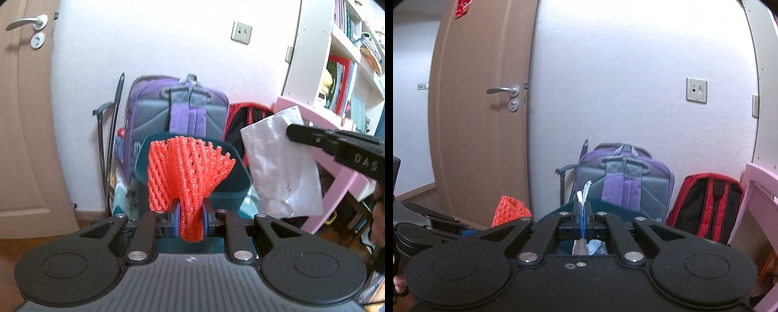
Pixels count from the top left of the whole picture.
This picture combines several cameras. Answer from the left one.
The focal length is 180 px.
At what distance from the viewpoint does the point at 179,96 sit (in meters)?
0.46

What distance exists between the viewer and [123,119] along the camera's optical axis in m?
0.64

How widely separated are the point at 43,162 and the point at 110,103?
365 millimetres

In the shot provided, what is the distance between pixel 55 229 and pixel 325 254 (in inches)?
42.72

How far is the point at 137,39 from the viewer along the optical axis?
51.5 centimetres

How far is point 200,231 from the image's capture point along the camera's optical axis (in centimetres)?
13.4

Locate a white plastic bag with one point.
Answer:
(279, 165)

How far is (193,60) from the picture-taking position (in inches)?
23.90

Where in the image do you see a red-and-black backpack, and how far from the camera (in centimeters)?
(243, 118), 70.6 centimeters

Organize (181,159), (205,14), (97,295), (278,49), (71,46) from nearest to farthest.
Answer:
(97,295) → (181,159) → (71,46) → (205,14) → (278,49)

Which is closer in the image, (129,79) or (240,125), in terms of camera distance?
(129,79)

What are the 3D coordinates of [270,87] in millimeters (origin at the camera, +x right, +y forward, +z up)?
(375, 732, 337)

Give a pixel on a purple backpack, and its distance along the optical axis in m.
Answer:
[154,115], 0.477 m

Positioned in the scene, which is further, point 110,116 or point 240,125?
point 240,125

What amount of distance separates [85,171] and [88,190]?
117 mm

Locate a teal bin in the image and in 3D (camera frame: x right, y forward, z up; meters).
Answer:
[234, 179], at (0.106, 0.415, -0.046)

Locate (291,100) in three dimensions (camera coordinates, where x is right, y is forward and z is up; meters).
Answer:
(0.438, 0.663, 0.257)

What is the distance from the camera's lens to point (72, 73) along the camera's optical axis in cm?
50.5

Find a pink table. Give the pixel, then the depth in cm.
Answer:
(337, 182), 44.8 cm

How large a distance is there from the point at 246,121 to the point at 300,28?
0.56 metres

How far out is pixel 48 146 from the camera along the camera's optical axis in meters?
0.52

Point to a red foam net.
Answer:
(187,175)

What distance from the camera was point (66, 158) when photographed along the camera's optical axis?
0.68m
